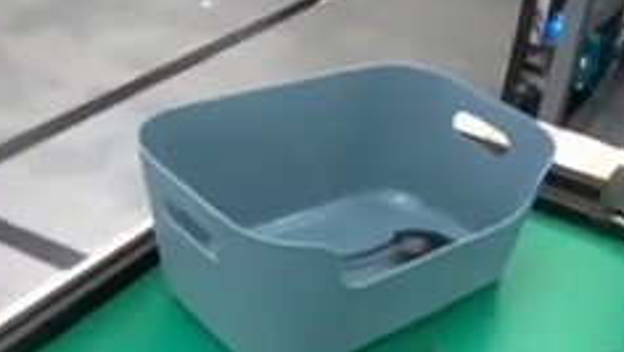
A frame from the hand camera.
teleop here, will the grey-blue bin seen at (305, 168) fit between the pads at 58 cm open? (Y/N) Y
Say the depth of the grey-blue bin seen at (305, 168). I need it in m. Roughly 0.674 m.
